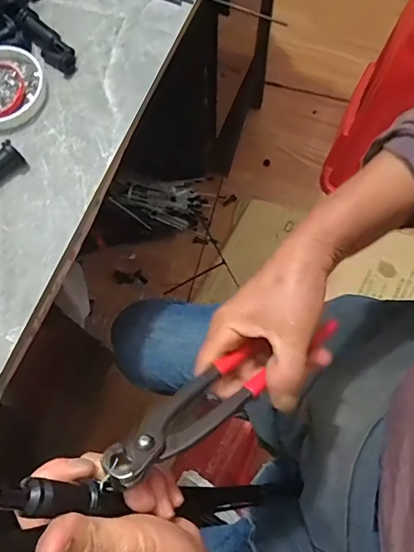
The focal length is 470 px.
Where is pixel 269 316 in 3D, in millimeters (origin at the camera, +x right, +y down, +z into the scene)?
(42, 28, 314)

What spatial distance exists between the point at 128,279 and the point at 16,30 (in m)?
0.824

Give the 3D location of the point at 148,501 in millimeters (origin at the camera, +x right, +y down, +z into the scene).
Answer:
(-34, 130, 264)

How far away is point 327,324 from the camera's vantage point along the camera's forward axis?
362mm

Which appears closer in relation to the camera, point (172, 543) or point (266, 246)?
point (172, 543)

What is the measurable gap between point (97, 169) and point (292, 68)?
4.240 feet

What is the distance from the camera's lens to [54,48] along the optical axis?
49.1 cm

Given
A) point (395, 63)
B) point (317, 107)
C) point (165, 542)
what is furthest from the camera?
point (317, 107)

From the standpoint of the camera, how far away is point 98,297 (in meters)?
1.274

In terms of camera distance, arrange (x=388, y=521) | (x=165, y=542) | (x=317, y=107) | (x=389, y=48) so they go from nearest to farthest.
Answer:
(x=165, y=542) < (x=388, y=521) < (x=389, y=48) < (x=317, y=107)

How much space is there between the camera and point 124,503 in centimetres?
26.1

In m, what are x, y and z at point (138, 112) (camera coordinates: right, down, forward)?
(-0.069, -0.163, 0.473)

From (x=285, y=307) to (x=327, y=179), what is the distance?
1.165 metres

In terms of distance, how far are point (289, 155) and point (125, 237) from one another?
55.3 centimetres

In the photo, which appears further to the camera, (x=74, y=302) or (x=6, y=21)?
(x=74, y=302)

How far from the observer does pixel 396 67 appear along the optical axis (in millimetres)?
952

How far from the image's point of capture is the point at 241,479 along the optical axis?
0.971 m

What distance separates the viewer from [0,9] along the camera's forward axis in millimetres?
502

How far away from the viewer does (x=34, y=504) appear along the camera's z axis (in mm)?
216

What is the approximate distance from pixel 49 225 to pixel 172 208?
87.7cm

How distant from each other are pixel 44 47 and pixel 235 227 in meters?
0.823

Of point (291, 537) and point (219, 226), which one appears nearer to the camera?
point (291, 537)

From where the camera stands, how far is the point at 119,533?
0.759ft
